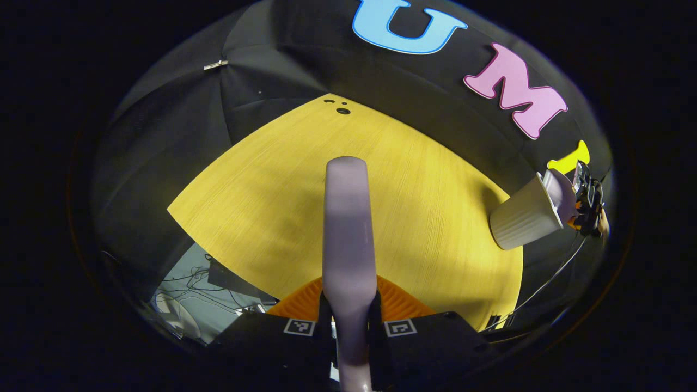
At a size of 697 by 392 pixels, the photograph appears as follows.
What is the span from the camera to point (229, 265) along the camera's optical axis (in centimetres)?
22.9

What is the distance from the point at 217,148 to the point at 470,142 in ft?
3.314

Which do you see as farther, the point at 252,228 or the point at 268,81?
the point at 268,81

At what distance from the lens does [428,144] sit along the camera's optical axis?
23.44 inches

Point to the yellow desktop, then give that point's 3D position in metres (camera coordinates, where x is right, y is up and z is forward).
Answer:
[261,206], at (-0.167, -0.017, 0.307)

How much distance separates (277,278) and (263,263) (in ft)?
0.120

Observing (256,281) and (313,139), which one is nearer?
(256,281)

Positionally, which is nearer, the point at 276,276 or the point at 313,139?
the point at 276,276

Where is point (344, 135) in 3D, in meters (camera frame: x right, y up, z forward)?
(-0.010, 0.217, 0.492)

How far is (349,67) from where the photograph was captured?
47.5 cm

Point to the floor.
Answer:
(191,293)

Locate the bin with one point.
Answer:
(526, 218)

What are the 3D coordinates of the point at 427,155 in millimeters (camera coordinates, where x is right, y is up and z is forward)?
(279, 170, 548)

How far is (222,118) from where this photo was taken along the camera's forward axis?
17.87 inches

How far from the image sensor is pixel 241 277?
0.226m

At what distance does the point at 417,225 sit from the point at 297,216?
0.267 metres

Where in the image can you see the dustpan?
(560,187)

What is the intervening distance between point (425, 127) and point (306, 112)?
0.455 meters

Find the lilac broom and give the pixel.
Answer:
(347, 229)

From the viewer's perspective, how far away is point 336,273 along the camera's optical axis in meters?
0.105

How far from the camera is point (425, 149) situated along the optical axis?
1.849ft

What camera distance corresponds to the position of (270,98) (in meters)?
0.556
